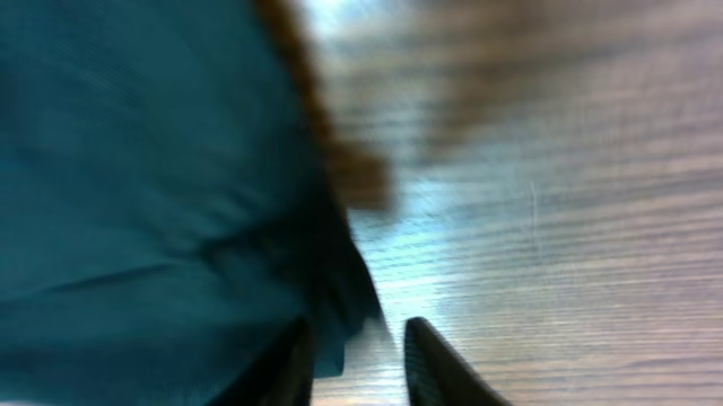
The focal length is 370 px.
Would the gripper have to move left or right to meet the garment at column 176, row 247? left
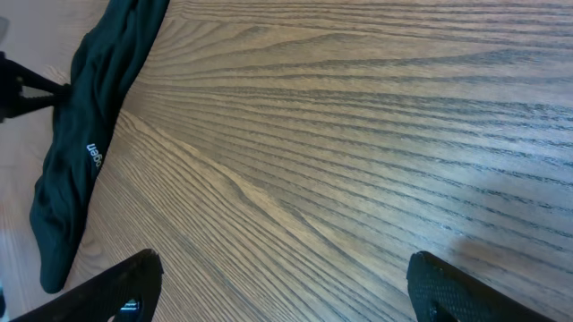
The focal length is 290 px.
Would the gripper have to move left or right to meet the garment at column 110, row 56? left
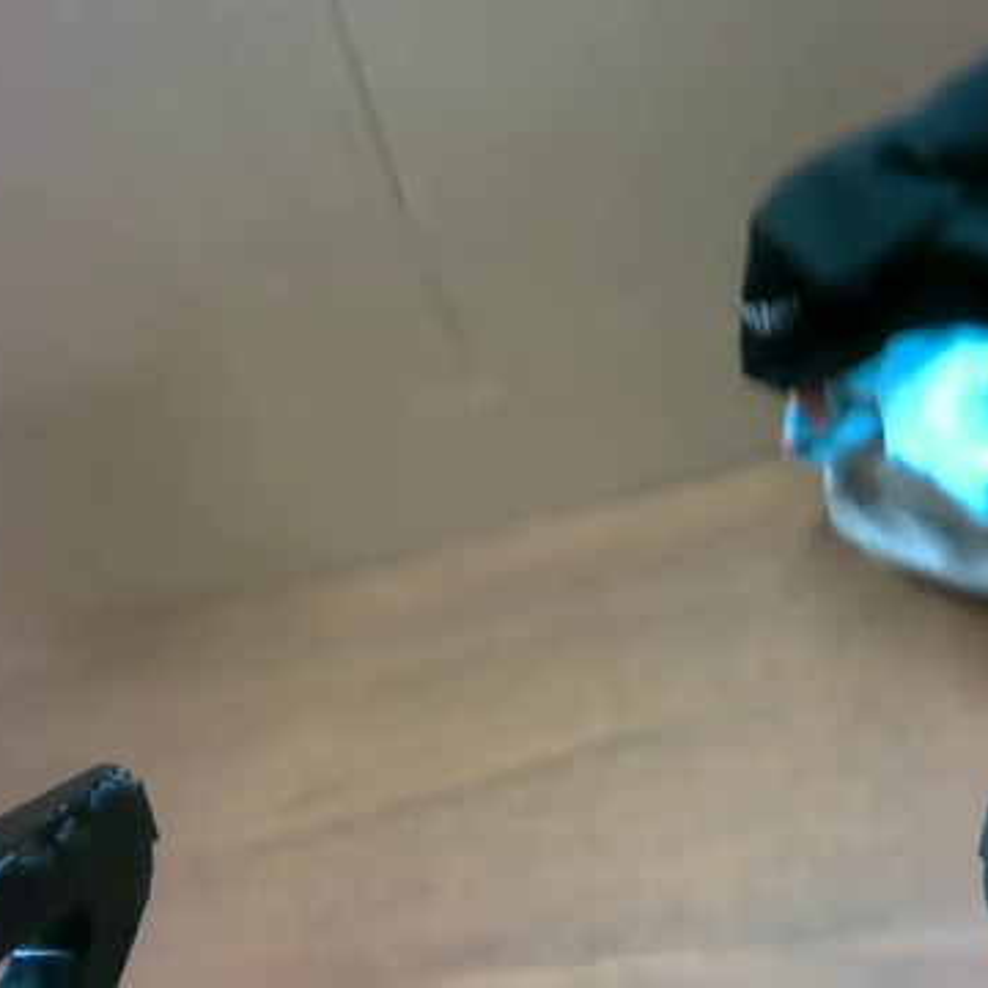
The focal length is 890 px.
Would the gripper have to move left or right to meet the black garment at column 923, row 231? right
